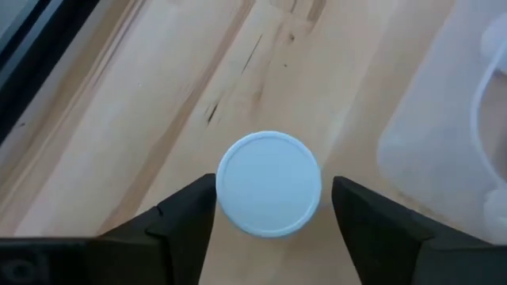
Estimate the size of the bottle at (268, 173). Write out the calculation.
True size: about 3.5 cm
Edge pixels: (268, 131), (268, 237)
Apparent size = 237 - 131 = 106 px
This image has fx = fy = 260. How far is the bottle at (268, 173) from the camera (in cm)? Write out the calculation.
Depth = focal length * true size / apparent size = 260 * 3.5 / 106 = 8.6 cm
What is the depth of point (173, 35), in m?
0.17
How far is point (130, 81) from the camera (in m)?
0.17
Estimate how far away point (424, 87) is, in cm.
16.4
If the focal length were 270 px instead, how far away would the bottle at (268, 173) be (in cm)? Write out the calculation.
Depth = focal length * true size / apparent size = 270 * 3.5 / 106 = 8.9 cm
